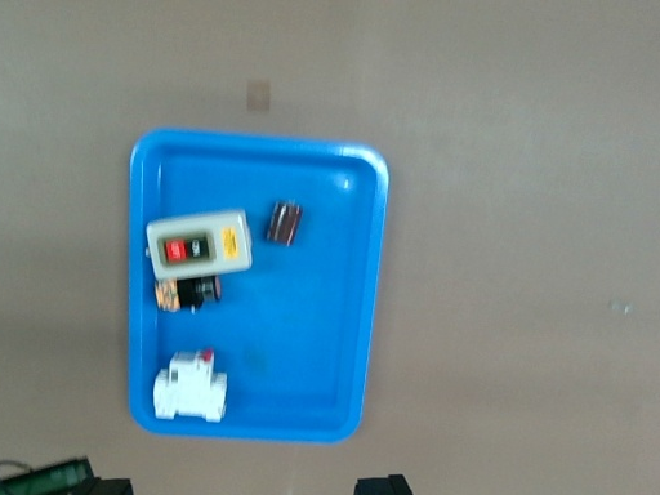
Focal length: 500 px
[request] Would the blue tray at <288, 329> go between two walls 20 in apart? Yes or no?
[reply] Yes.
